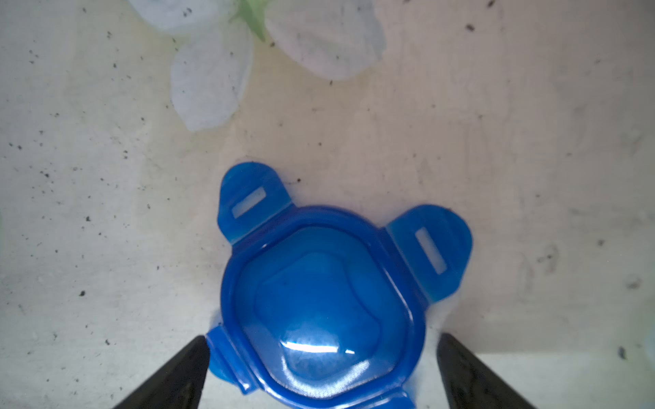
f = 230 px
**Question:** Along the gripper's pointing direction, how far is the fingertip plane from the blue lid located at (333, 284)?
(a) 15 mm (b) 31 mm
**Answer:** (a)

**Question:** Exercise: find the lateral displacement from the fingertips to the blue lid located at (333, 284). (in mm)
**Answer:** Right 4 mm.

